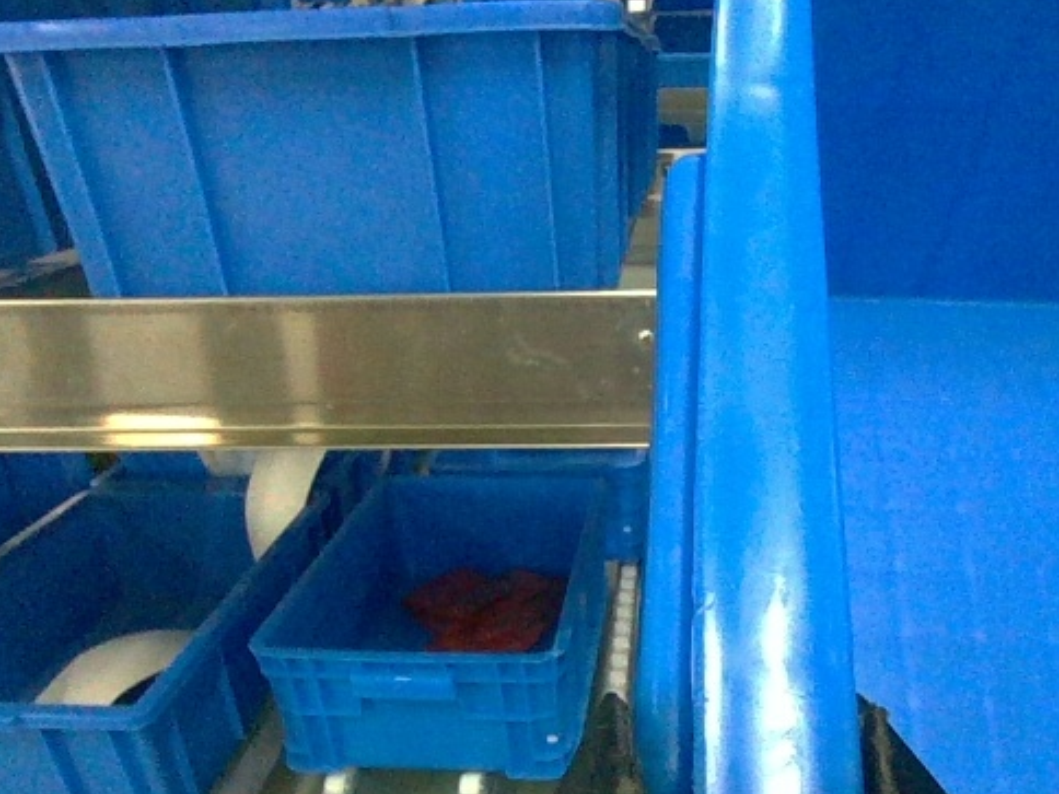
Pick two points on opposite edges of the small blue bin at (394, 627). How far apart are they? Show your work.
Physical size ≈ 35.0 cm
Edges: (263, 627), (600, 627)
Size in pixels = 600 − 263 = 337 px
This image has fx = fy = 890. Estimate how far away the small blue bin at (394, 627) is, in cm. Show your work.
Depth = focal length × physical size / size in pixels = 890 × 35.0 / 337 = 92.4 cm
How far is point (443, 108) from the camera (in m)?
0.479
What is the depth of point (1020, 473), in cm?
28.0
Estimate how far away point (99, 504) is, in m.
1.144
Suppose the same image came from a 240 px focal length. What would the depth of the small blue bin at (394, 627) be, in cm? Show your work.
Depth = focal length × physical size / size in pixels = 240 × 35.0 / 337 = 24.9 cm
